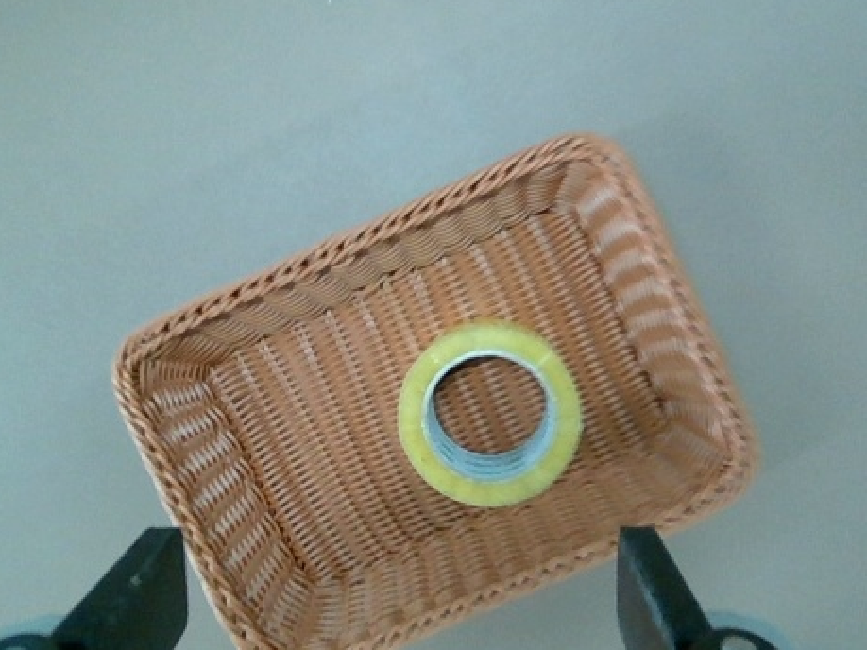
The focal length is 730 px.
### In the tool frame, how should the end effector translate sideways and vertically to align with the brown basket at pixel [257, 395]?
Left: 119 mm, down: 53 mm

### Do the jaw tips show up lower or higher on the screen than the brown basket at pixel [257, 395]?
Lower

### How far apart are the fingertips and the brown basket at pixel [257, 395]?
Approximately 349 mm

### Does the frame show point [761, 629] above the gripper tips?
No

